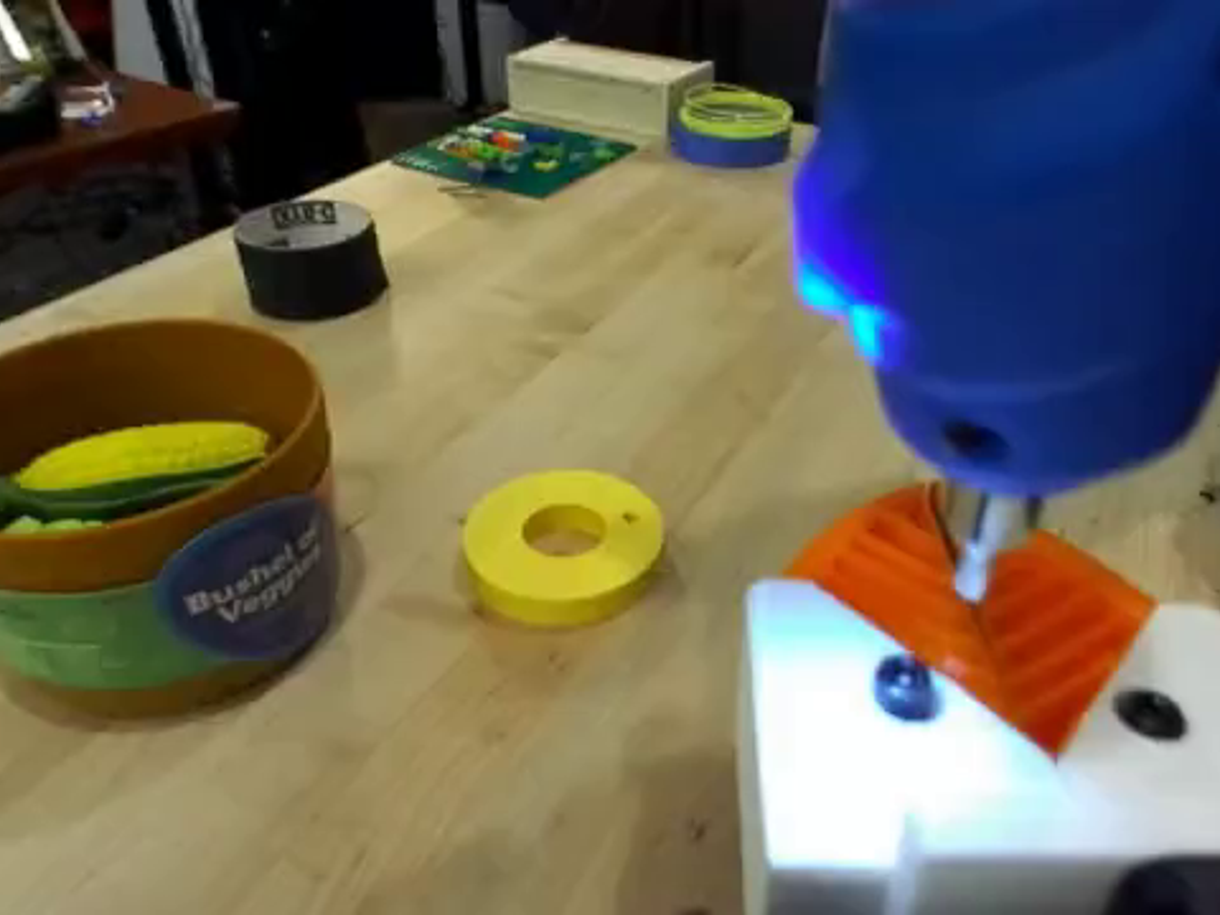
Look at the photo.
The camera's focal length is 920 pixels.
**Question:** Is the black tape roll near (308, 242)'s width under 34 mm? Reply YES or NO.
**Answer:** NO

